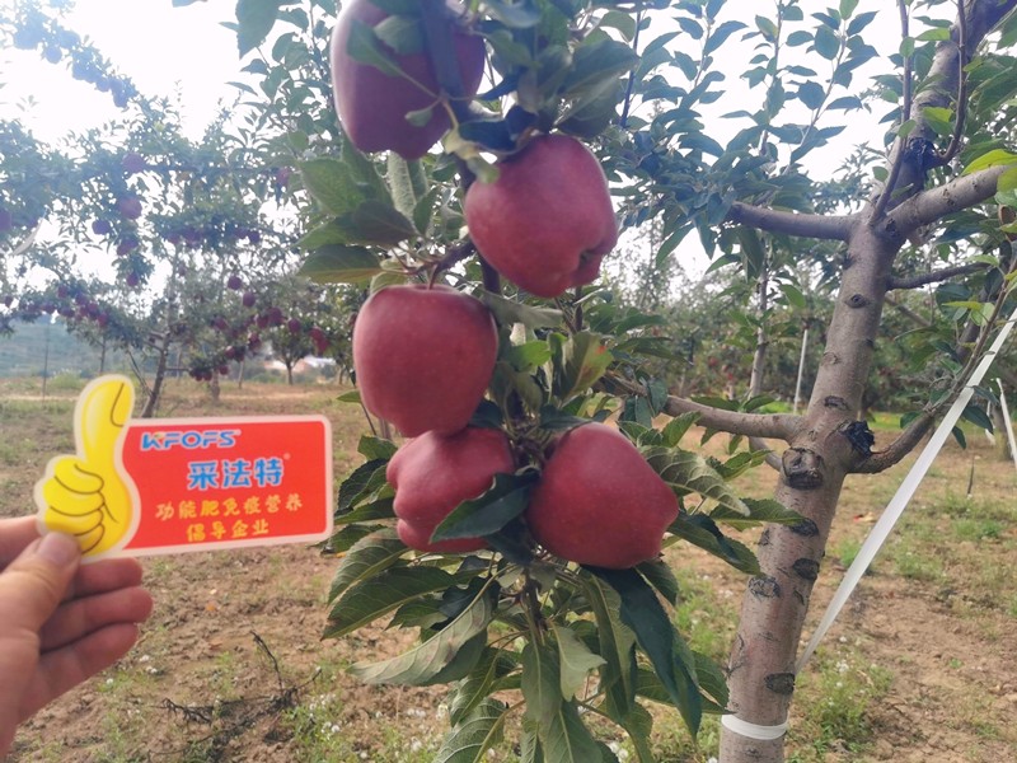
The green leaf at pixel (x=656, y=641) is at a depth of 19.6 inches.
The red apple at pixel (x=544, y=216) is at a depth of 16.7 inches.
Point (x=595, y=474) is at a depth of 18.6 inches.
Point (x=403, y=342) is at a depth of 17.6 inches.
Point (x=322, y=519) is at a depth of 21.5 inches.
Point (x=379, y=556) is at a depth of 23.3 inches.
